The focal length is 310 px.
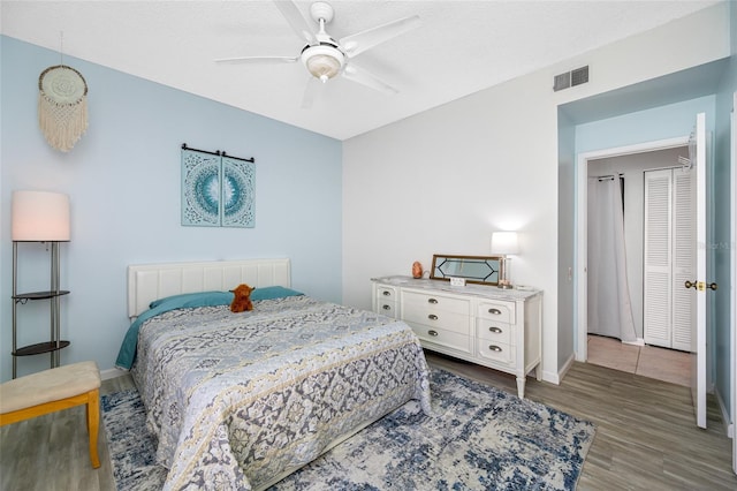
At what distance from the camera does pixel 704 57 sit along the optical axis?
2.23 meters

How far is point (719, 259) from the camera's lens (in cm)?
246

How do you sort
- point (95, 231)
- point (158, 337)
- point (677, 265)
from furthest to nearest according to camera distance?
1. point (677, 265)
2. point (95, 231)
3. point (158, 337)

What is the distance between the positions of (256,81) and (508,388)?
3.76 m

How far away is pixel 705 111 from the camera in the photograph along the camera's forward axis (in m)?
2.65

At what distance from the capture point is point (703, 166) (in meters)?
2.09

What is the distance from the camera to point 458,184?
11.9ft

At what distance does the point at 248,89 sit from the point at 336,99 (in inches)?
37.0

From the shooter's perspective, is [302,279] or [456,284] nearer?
[456,284]

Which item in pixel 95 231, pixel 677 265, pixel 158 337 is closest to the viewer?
pixel 158 337

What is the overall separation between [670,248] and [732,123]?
8.26 feet

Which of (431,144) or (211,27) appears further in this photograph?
(431,144)

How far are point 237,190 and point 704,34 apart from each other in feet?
14.2

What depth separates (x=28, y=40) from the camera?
8.41 feet

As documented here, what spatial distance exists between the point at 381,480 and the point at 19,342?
307 cm

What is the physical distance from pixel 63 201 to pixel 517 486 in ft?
12.1

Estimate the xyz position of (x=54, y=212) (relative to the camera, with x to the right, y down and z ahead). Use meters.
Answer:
(-2.40, -0.25, 2.41)

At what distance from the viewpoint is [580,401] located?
257 cm

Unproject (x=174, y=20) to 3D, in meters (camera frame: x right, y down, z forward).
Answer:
(-1.41, -1.64, 2.29)

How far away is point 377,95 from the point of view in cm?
344

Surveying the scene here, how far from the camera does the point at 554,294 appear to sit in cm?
294

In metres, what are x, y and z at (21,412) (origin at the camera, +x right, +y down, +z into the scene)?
(-1.83, 0.87, 1.66)

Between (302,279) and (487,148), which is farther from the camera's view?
(302,279)
